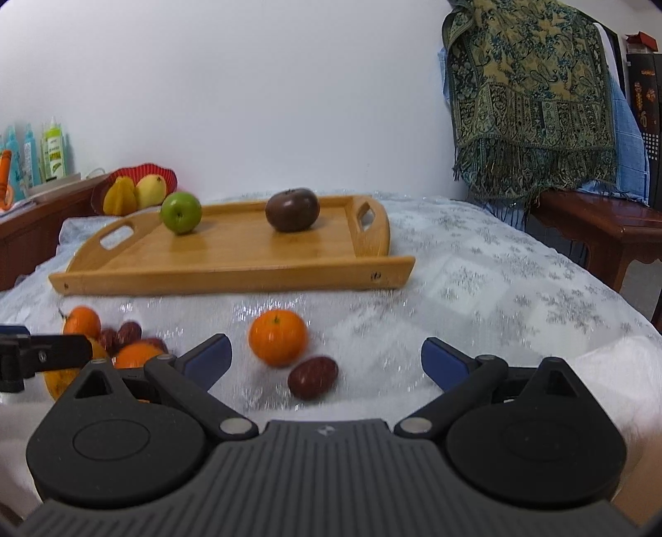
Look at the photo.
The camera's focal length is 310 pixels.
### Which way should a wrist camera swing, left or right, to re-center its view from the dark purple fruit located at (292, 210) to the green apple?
Left.

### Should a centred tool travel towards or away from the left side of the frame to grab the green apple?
Towards.

